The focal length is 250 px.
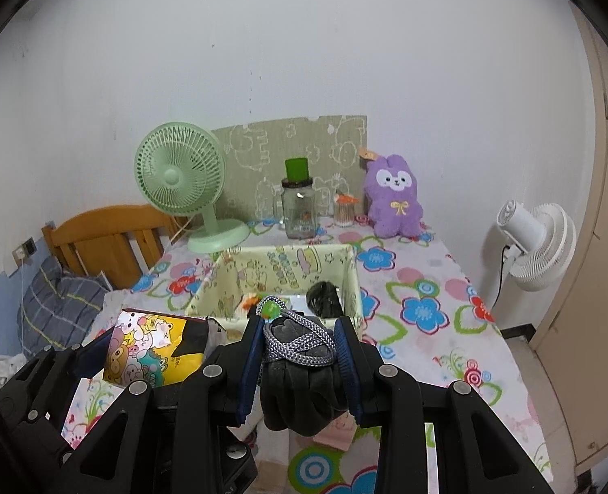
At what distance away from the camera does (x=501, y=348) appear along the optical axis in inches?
10.12

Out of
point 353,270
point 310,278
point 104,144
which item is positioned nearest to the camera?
point 353,270

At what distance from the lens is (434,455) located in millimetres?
162

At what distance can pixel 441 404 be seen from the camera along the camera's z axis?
0.061 meters

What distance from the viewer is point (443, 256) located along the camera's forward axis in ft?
1.572

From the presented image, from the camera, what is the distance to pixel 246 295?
0.404m

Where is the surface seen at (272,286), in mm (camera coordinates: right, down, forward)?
(-50, 63, 392)

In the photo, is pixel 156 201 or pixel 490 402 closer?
pixel 490 402

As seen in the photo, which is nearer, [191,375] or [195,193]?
[191,375]

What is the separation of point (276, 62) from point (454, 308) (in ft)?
2.220

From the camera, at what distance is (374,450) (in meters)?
0.184

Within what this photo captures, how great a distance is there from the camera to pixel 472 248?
2.388 feet

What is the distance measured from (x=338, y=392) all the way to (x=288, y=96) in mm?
654

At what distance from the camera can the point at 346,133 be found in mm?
604

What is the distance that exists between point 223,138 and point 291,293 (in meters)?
0.484

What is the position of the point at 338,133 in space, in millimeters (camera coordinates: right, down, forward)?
(91, -299, 604)

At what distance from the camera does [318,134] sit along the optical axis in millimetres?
610

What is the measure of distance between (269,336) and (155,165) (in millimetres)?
485

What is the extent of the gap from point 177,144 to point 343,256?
14.84 inches

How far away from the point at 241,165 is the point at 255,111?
16.1cm

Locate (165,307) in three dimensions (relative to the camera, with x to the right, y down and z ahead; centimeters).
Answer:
(-26.2, 11.1, 41.1)

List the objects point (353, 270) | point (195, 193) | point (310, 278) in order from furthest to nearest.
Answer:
point (195, 193), point (310, 278), point (353, 270)
